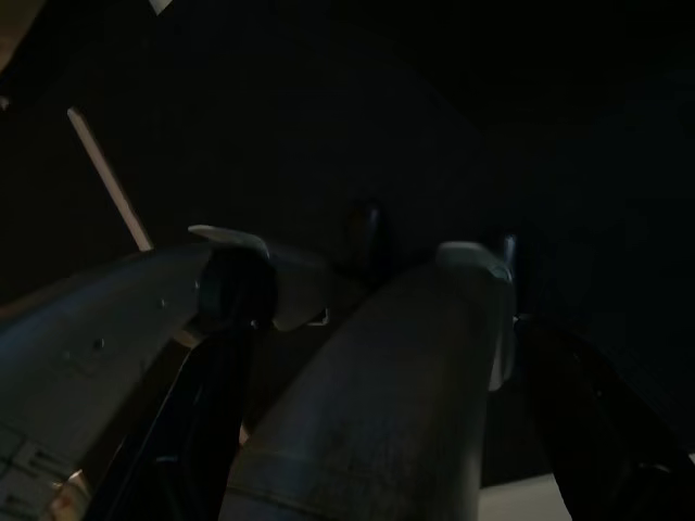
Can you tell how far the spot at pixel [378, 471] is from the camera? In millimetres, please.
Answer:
111 mm.
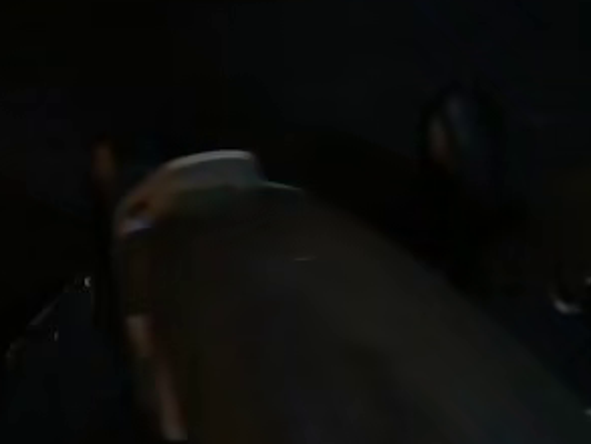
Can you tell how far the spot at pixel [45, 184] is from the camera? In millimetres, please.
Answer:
584 mm.
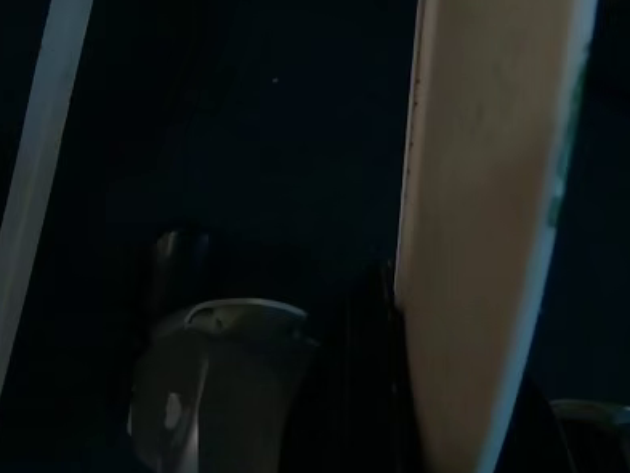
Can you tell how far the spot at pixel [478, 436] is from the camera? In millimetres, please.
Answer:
62 mm.
